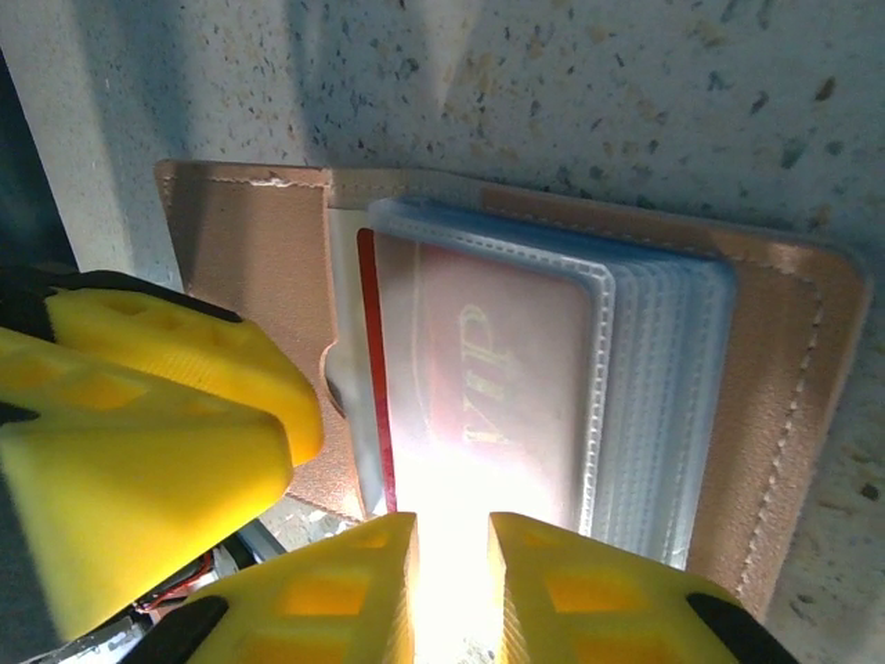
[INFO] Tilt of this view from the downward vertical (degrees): 53 degrees
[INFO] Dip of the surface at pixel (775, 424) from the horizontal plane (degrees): 6 degrees
